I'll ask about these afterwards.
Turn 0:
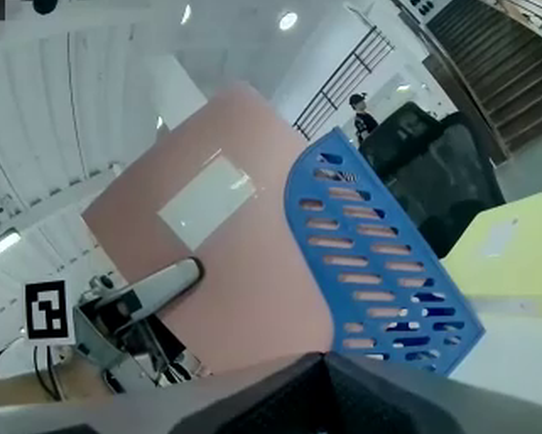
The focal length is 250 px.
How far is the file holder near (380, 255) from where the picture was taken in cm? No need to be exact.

23

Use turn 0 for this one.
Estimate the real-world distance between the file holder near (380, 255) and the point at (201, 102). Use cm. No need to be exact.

175

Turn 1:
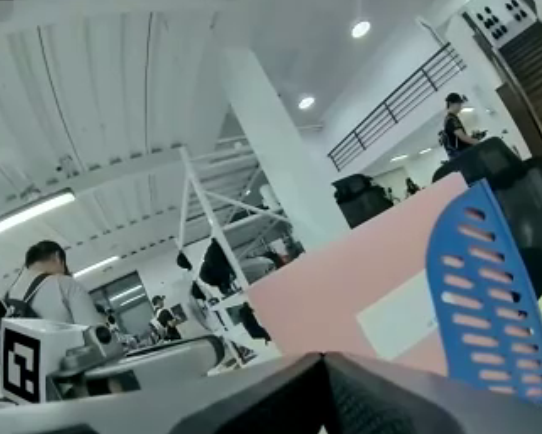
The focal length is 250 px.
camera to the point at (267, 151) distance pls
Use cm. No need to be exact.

164

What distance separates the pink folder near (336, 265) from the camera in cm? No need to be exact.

20

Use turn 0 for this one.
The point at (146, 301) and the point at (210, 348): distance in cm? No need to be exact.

7

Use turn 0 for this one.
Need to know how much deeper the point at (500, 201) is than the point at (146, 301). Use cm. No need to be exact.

37

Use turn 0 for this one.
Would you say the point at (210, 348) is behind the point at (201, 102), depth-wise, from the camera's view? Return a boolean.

false

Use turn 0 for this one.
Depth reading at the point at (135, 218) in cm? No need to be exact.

25

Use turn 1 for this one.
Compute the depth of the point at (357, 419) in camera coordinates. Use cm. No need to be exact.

7

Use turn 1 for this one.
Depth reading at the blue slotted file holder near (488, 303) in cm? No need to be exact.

17

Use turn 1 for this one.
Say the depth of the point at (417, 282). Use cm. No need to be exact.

19

